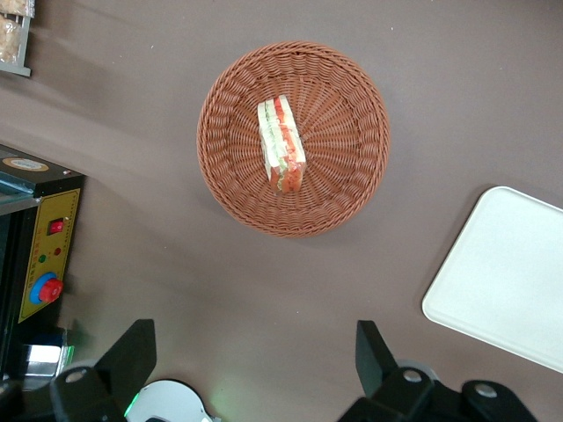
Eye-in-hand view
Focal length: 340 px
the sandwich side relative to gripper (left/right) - Right
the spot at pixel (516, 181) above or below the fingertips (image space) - Above
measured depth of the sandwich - 46.0 centimetres
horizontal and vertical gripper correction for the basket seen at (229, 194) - 7.4 centimetres left; 2.1 centimetres up
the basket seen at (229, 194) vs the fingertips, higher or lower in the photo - Higher
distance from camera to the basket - 55.3 centimetres
